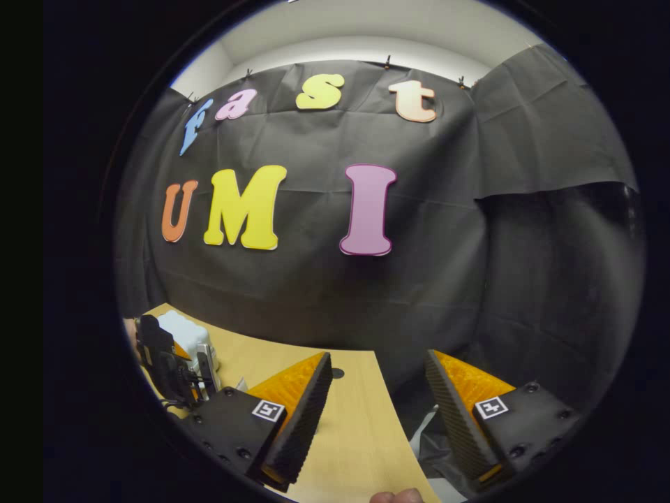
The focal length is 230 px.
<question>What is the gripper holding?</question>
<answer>Nothing</answer>
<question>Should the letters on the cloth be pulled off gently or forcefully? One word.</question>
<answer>Gently</answer>
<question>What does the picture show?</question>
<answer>A fisheye view of an open two-fingered gripper over a light wooden table, in front of a black cloth backdrop with colourful letters on it.</answer>
<question>Depth to pixel (x=232, y=130), please. Report lengths in centimetres. Round it.</question>
<answer>It's about 72 cm away.</answer>
